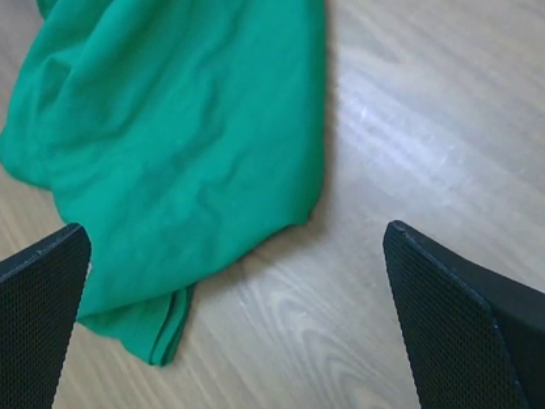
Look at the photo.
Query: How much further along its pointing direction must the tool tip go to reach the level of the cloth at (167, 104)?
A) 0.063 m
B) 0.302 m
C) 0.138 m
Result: C
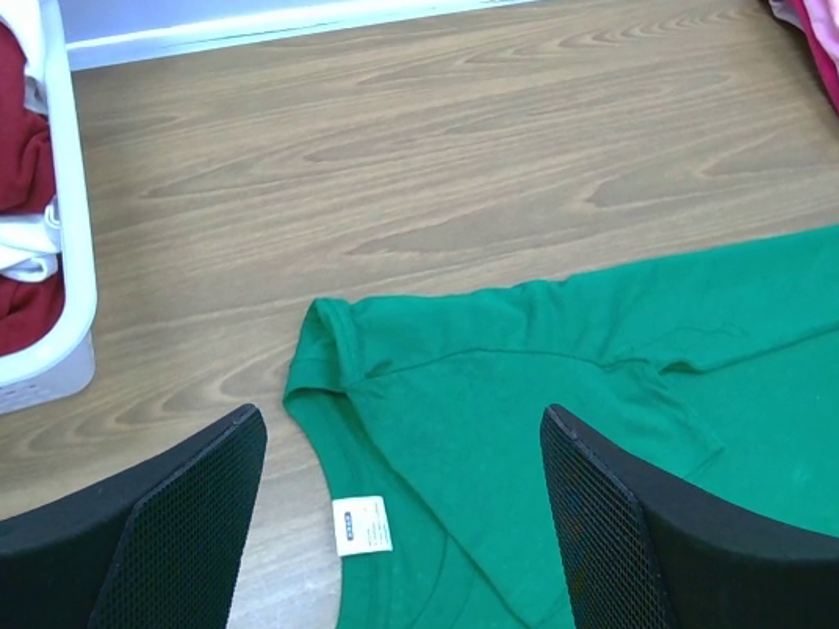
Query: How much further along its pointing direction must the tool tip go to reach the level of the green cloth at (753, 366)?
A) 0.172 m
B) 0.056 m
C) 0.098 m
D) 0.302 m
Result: A
